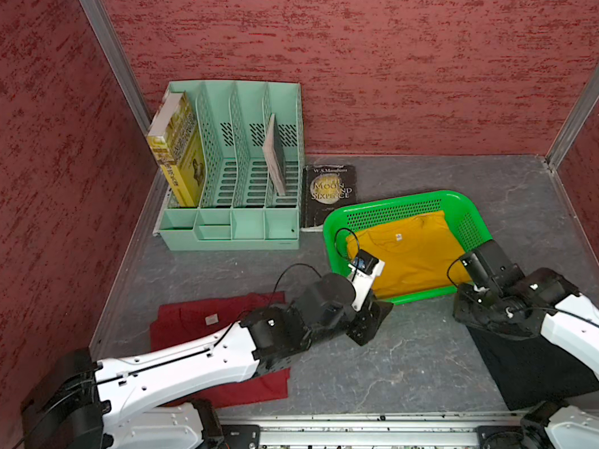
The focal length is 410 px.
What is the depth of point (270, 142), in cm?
100.8
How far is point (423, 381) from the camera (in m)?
0.83
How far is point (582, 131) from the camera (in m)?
1.13
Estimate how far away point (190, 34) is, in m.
0.97
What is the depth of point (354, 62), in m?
1.02
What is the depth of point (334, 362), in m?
0.85
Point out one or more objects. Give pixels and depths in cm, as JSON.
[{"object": "mint green desk organizer", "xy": [250, 134], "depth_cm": 115.3}, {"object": "yellow book", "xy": [175, 143], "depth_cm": 94.6}, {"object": "thin grey book", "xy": [272, 147], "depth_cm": 99.7}]
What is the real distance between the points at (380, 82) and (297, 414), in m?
0.80
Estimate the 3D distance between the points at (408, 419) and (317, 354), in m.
0.22
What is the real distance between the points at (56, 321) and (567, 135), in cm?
133.8
